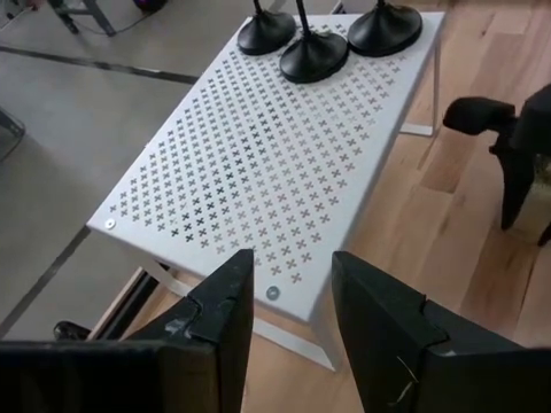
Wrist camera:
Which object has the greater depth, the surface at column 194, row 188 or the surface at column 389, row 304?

surface at column 194, row 188

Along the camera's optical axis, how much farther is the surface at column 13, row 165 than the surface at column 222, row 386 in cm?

230.2

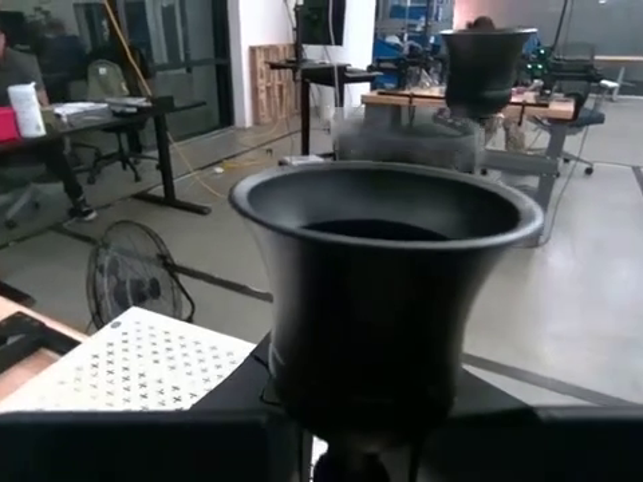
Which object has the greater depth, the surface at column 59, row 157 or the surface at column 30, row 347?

surface at column 59, row 157

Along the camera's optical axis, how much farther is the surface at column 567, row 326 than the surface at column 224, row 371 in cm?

175.7

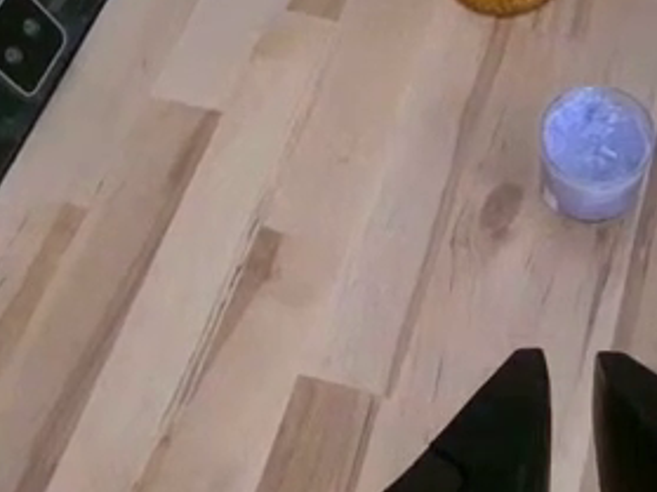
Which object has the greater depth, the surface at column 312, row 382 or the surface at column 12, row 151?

surface at column 12, row 151

